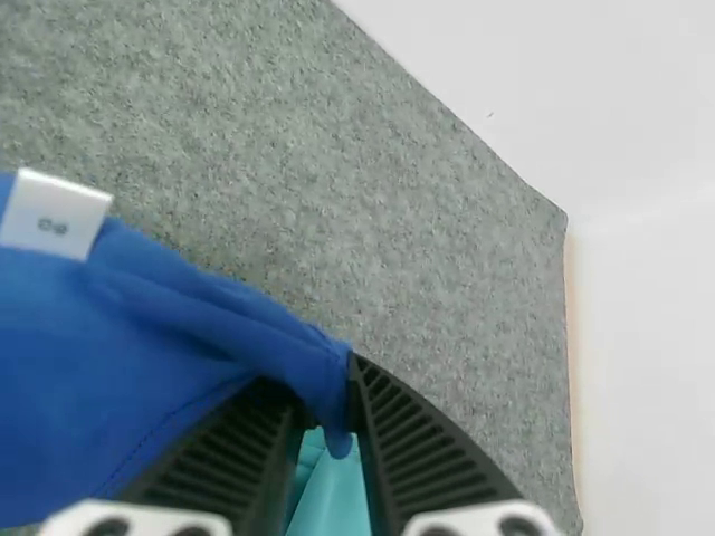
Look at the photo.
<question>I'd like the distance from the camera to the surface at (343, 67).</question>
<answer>That's 0.349m.</answer>
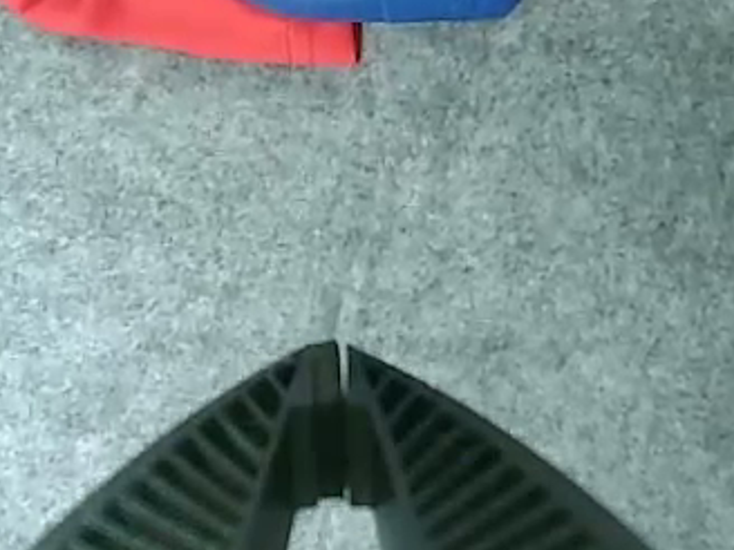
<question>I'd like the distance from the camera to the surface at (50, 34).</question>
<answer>That's 0.265m.</answer>
